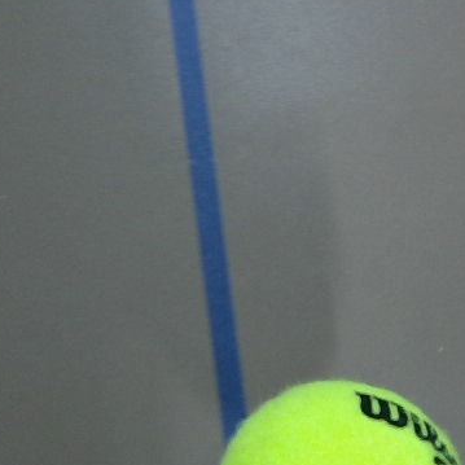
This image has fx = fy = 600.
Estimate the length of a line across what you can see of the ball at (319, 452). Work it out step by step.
Real span ≈ 5.7 cm
Edge pixels: (224, 452), (456, 452)
Span in the image = 456 - 224 = 232 px
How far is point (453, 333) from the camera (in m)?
0.280
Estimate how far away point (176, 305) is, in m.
0.272
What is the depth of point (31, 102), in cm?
27.6
